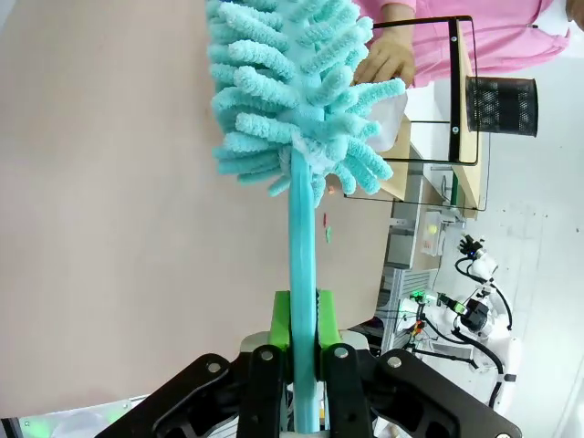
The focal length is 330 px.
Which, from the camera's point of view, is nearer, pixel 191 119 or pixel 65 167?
pixel 65 167

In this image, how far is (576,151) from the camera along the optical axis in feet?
8.31

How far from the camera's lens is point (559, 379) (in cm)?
239.1

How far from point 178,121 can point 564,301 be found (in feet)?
12.07

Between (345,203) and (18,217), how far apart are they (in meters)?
0.73

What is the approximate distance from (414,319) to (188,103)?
2022 millimetres

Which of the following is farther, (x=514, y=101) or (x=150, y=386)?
(x=150, y=386)

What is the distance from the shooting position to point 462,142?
0.34m

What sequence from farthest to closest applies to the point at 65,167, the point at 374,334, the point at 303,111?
the point at 374,334, the point at 65,167, the point at 303,111

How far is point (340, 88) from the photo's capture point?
115mm

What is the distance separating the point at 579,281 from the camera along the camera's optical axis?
8.023ft

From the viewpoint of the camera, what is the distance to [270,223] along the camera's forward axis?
0.61 meters

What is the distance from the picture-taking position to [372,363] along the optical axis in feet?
0.34

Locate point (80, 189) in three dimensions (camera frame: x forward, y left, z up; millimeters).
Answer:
(317, 247, 50)

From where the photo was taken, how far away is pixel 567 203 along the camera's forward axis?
2.61 metres

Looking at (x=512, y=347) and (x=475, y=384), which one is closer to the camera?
(x=512, y=347)

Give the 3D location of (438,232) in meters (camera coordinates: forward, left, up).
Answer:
(2.355, -1.072, 0.007)

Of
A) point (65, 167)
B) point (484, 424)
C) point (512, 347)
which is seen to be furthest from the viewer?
point (512, 347)

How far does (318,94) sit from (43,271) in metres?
0.35

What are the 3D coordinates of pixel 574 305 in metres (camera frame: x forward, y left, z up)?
(2.446, -2.813, -0.734)

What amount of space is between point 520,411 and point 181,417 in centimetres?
397.1

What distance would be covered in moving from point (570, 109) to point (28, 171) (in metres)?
3.97

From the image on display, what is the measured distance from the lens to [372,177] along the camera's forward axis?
0.486ft
